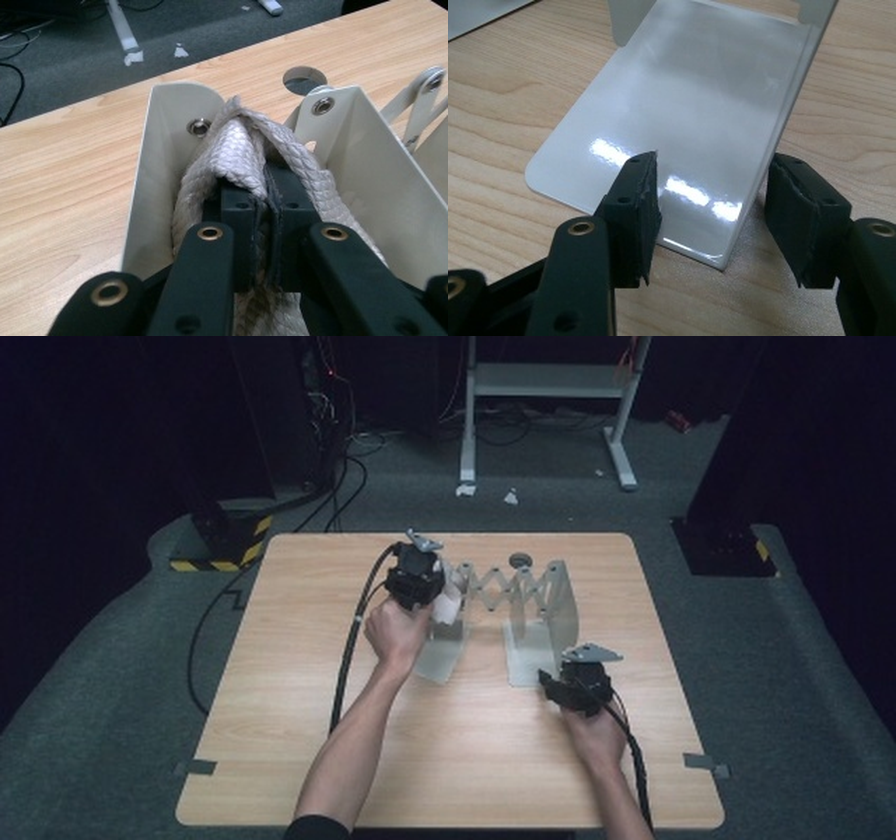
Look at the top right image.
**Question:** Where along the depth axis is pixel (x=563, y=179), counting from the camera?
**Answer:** Somewhere near 4.7 inches.

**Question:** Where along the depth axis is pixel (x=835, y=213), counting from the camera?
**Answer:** Somewhere near 2.5 inches.

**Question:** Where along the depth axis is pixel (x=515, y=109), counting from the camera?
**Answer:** Somewhere near 5.6 inches.

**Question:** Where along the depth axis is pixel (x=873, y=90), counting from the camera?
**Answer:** Somewhere near 5.3 inches.

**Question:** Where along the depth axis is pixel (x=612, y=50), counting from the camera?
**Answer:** Somewhere near 6.2 inches.

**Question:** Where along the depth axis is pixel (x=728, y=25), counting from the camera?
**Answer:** Somewhere near 6.2 inches.

